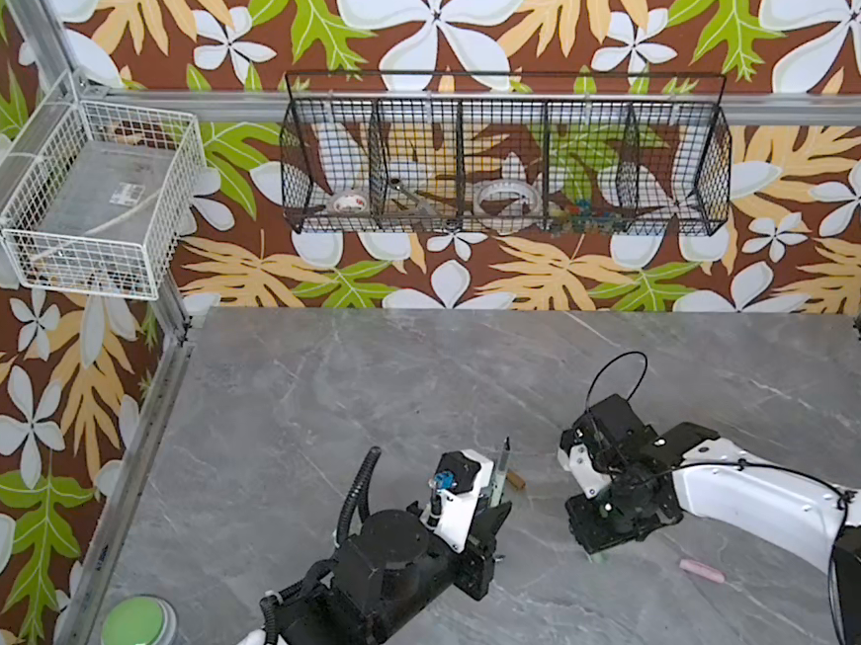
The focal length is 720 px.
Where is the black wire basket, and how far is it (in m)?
(380, 150), 0.984 m
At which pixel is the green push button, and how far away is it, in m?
(138, 630), 0.877 m
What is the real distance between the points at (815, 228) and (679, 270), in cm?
21.0
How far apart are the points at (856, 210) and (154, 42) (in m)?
1.008
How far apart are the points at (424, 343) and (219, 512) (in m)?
0.425
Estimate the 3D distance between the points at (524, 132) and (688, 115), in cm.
21.2
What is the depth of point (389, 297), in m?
1.248
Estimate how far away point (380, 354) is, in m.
1.203
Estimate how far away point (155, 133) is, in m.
0.952
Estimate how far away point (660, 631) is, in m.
0.900
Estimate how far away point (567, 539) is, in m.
0.982
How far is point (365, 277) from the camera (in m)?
1.199
